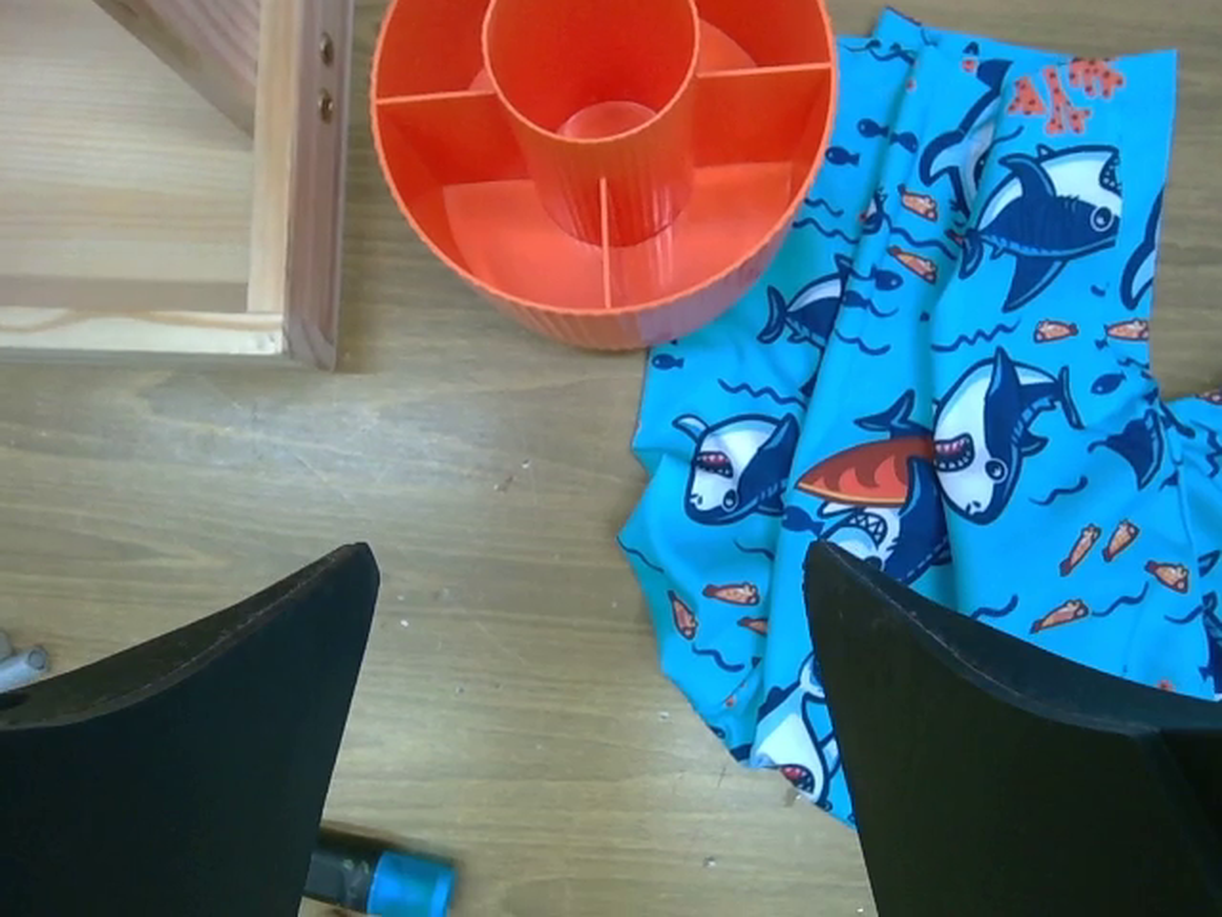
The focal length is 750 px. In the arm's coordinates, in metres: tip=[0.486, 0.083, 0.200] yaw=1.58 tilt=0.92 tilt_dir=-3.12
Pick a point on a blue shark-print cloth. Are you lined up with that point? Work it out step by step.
Blue shark-print cloth: at (927, 396)
Spot straight below the gripper: (611, 527)
Gap right in the image ≈ 0.126 m
Gap up in the image ≈ 0.052 m
Image right, in the arm's axes = (cos(yaw), sin(yaw)) = (cos(1.58), sin(1.58)) = (-0.009, 1.000)
Image up, in the arm's axes = (-sin(yaw), cos(yaw)) = (-1.000, -0.009)
Move = gap right × image right + gap up × image up = 0.126 × (-0.009, 1.000) + 0.052 × (-1.000, -0.009) = (-0.053, 0.126) m
Target = tip + move = (0.486, 0.083) + (-0.053, 0.126) = (0.433, 0.209) m
Length of the move = √((-0.053)² + 0.126²) = 0.137 m
Lined up (within 0.02 m)? 0.137 ≥ 0.02, so no
